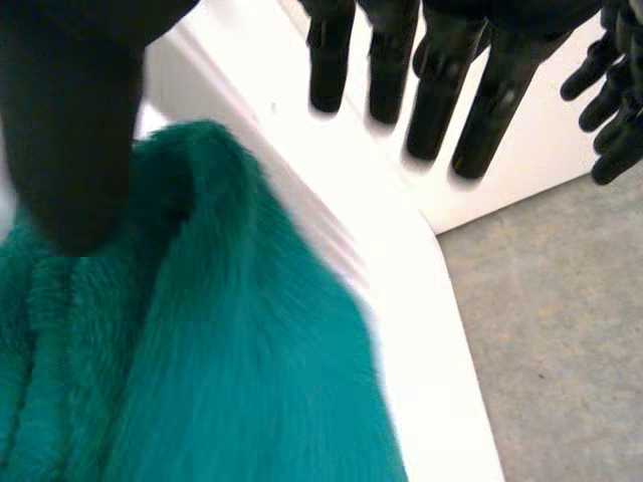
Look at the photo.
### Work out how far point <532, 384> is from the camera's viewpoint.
63.6 cm

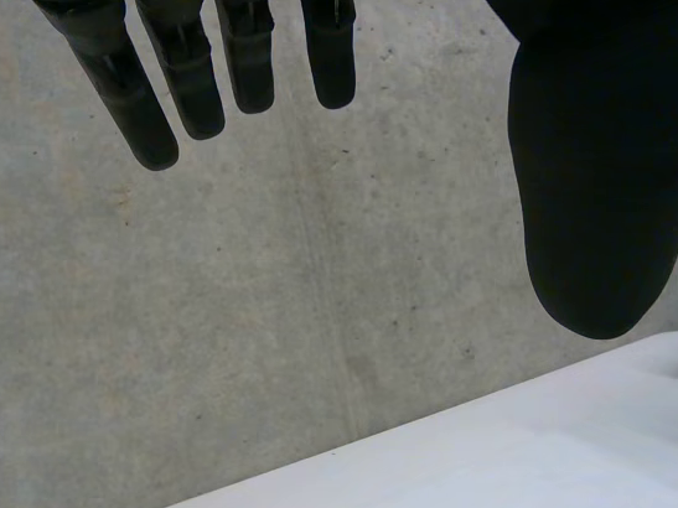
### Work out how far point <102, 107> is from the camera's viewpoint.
63.0 cm

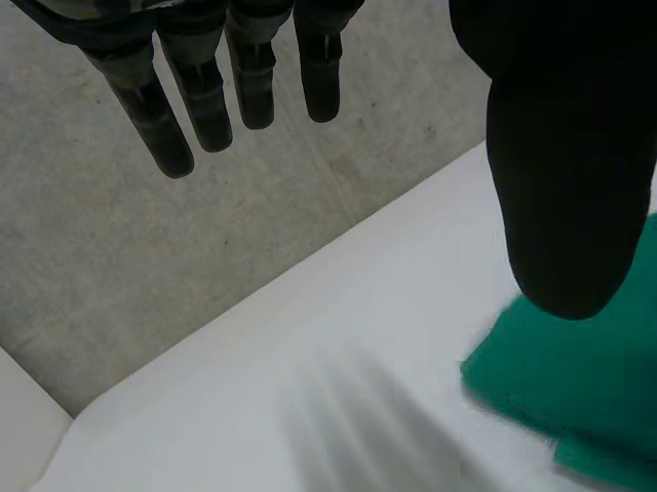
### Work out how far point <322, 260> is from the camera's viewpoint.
65.4 cm

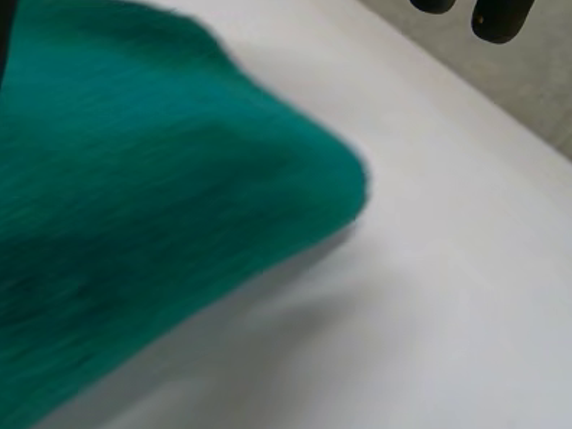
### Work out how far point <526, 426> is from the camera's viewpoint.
25.2 cm

